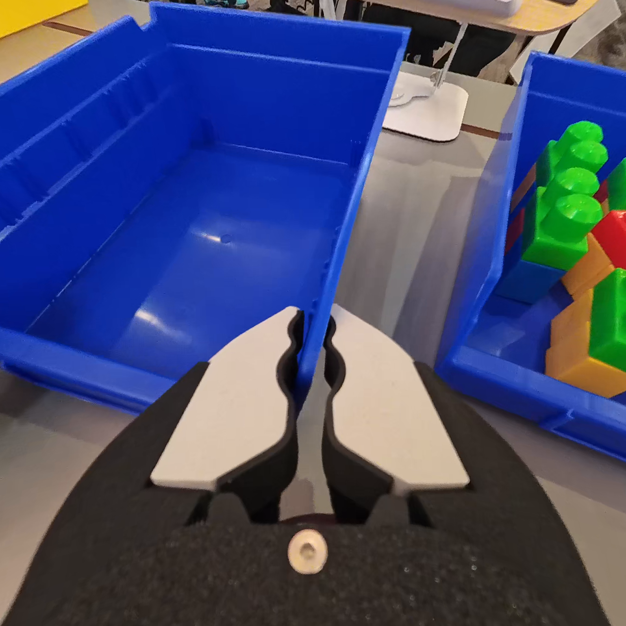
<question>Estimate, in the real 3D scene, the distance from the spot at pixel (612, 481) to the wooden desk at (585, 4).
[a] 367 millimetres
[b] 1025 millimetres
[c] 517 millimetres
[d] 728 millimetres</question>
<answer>[a]</answer>
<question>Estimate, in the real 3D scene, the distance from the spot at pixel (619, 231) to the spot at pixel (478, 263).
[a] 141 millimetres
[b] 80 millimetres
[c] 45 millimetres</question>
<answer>[a]</answer>
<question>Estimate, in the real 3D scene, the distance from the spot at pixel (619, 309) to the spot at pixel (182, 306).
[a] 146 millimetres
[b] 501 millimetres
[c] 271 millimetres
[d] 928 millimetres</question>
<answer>[c]</answer>
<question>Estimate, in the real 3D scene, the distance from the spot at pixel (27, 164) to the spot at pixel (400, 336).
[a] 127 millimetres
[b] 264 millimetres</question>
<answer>[b]</answer>
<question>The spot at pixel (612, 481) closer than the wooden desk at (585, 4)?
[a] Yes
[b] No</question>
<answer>[a]</answer>
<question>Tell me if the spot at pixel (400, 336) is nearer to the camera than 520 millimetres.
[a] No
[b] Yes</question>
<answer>[b]</answer>
